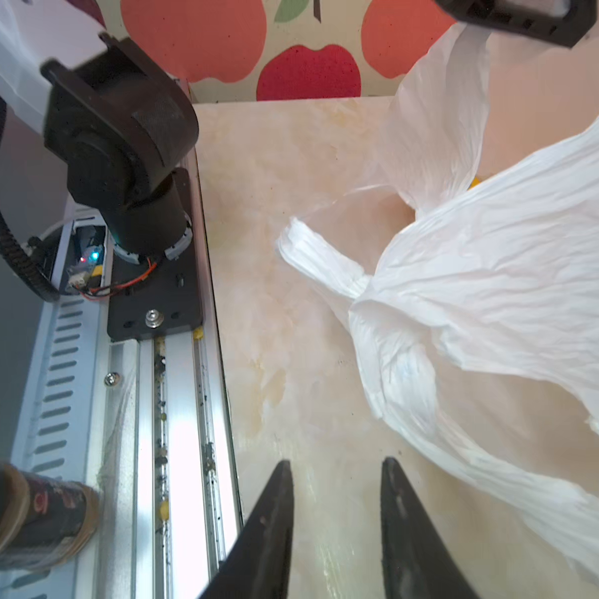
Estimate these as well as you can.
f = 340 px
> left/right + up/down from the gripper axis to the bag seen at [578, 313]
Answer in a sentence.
In the tool frame, pointing the fingers straight at the bag seen at [578, 313] calls for a shift of 9.2 cm to the right and 2.3 cm up.
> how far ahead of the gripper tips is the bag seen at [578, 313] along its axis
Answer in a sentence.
The fingertips would come level with the bag seen at [578, 313] after a forward move of 4.5 cm.
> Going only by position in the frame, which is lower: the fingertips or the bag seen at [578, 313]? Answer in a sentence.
The fingertips are lower in the frame.
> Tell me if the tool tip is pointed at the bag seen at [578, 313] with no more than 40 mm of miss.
No.
